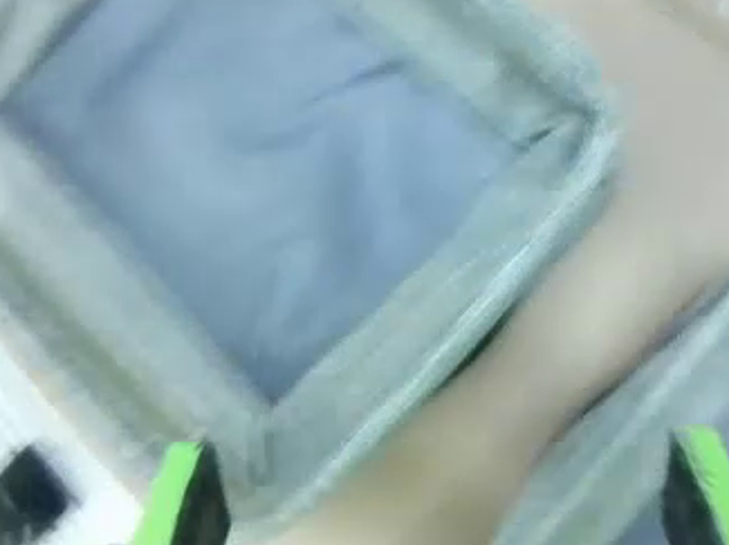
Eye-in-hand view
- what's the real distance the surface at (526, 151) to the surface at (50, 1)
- 24.6 centimetres
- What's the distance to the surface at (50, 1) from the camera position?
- 37.3 centimetres
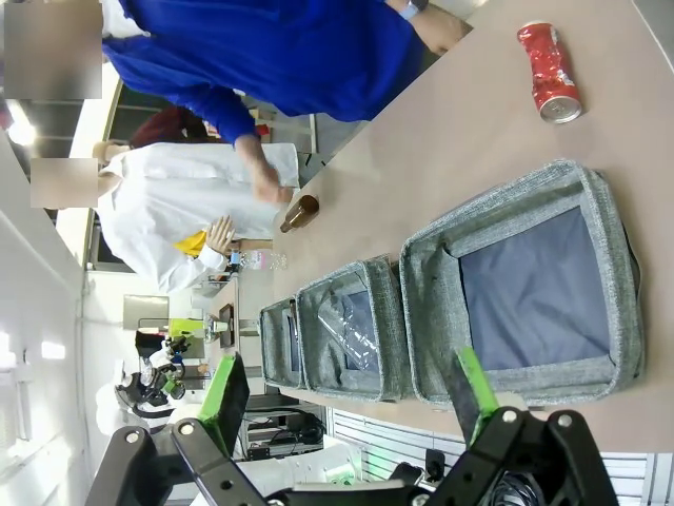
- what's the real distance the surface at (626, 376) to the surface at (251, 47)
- 72.5 centimetres
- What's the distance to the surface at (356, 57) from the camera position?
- 66.1 centimetres
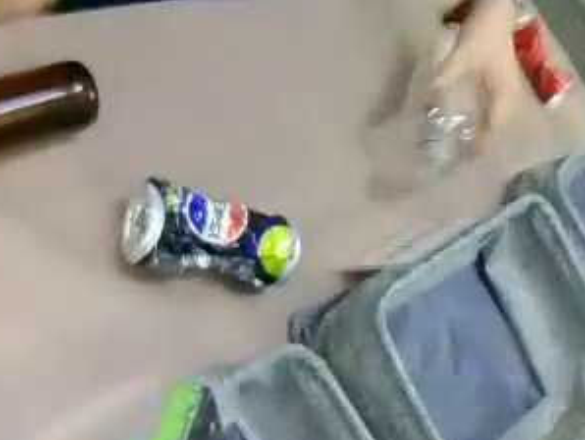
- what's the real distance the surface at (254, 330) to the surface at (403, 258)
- 14.0 centimetres
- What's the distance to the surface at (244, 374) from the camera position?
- 42.8 centimetres
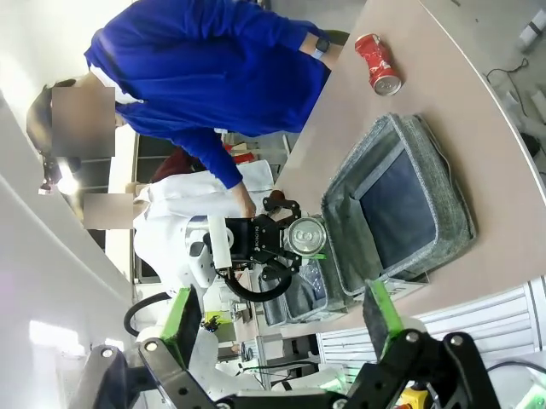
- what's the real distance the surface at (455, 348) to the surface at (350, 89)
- 66.3 centimetres
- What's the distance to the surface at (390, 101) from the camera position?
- 52.1 centimetres
